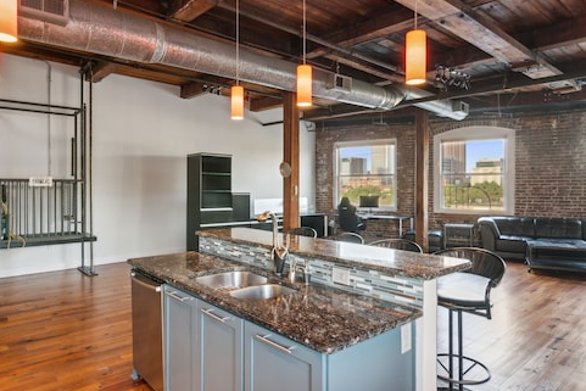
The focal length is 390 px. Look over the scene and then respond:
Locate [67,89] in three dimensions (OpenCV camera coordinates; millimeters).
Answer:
(-3404, -1598, 5828)

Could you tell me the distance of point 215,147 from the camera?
773 cm

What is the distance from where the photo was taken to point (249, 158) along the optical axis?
8.31 meters

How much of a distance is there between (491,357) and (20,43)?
6171mm

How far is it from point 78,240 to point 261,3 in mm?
3936

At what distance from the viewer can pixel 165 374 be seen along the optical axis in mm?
2342

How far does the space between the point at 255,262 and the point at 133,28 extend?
6.76ft

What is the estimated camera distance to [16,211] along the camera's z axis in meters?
5.35

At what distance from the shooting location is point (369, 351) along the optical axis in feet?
5.08

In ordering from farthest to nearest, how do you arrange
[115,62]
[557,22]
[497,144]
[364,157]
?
[364,157]
[497,144]
[115,62]
[557,22]

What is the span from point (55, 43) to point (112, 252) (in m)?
4.29

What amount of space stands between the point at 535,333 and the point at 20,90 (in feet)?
22.5

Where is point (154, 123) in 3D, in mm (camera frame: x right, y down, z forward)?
(-2444, -1261, 6836)

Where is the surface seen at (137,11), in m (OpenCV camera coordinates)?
(-1.42, -1.68, 3.55)

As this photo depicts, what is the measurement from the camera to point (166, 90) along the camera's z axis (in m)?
6.98

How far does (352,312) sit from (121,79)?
6.10m

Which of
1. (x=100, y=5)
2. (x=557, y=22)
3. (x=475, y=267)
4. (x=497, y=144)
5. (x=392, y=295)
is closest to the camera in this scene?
(x=392, y=295)

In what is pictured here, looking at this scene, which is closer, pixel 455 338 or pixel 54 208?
pixel 455 338

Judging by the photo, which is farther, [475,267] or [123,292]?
[123,292]

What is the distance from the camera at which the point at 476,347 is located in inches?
133

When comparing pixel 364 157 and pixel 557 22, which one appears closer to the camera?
pixel 557 22

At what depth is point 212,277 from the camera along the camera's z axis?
2.49 m

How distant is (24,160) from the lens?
5461 mm
